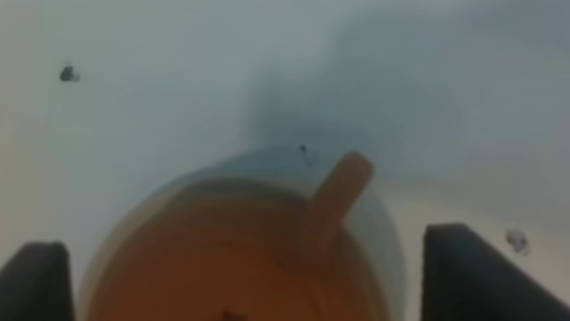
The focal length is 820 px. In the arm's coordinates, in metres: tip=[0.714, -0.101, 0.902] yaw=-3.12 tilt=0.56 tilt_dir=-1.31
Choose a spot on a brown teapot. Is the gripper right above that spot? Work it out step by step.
Brown teapot: at (241, 288)
Spot straight below the gripper: (282, 226)
Error right in the picture ≈ -0.012 m
Error up in the picture ≈ -0.018 m
Picture right, in the arm's axes = (cos(yaw), sin(yaw)) = (cos(-3.12), sin(-3.12)) = (-1.000, -0.022)
Picture up, in the arm's axes = (-sin(yaw), cos(yaw)) = (0.022, -1.000)
Move = error right × picture right + error up × picture up = -0.012 × (-1.000, -0.022) + (-0.018) × (0.022, -1.000) = (0.012, 0.018) m
Goal = tip + move = (0.714, -0.101) + (0.012, 0.018) = (0.726, -0.083) m
Length of the move = √(0.012² + 0.018²) = 0.022 m
Lined up (within 0.02 m)? 0.022 ≥ 0.02, so no
